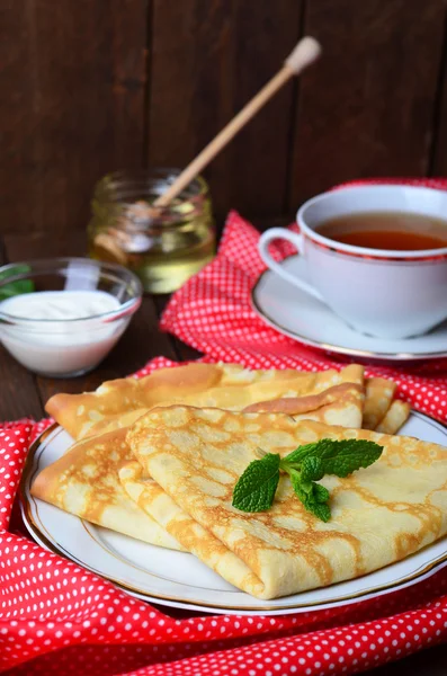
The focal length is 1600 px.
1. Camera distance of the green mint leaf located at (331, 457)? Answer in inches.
The camera is 25.5 in from the green mint leaf located at (331, 457).
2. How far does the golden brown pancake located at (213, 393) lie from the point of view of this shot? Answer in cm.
73.7 cm, roughly.
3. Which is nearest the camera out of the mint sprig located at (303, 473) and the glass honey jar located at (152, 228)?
Closer: the mint sprig
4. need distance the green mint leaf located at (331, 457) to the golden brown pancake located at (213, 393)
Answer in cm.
Around 10.5 cm.
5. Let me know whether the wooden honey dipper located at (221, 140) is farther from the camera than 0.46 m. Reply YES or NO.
YES
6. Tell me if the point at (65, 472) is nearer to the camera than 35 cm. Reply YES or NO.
NO
